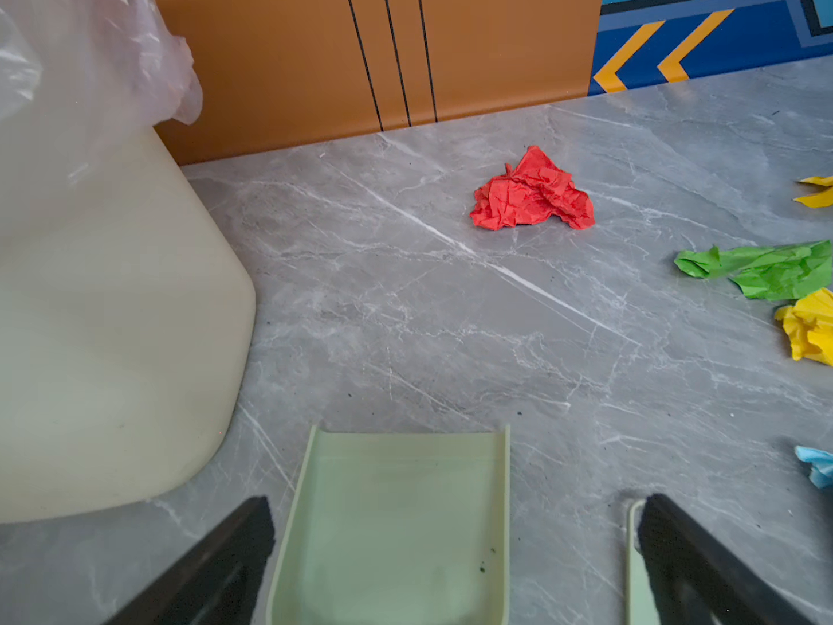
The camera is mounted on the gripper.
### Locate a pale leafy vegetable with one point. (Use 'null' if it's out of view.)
null

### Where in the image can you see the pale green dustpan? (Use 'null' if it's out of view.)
391,527

